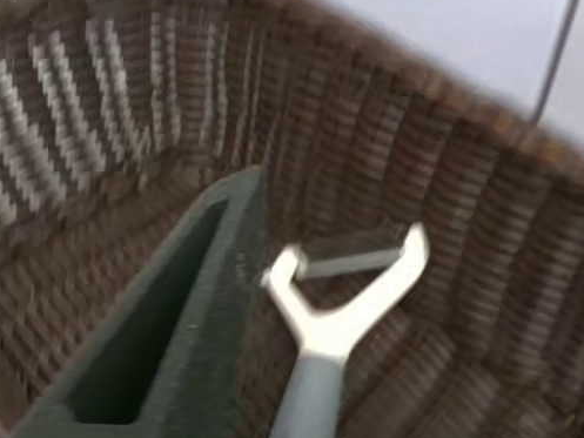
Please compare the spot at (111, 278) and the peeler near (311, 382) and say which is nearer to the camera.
The peeler near (311, 382).

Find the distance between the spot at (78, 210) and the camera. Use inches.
Roughly 13.7 inches.

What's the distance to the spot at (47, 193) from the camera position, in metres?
Roughly 0.337 metres.

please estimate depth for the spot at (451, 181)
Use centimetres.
Roughly 28.7 centimetres.

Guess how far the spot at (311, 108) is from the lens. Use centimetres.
Roughly 32.3 centimetres.

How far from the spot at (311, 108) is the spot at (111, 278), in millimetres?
Roughly 108 millimetres.

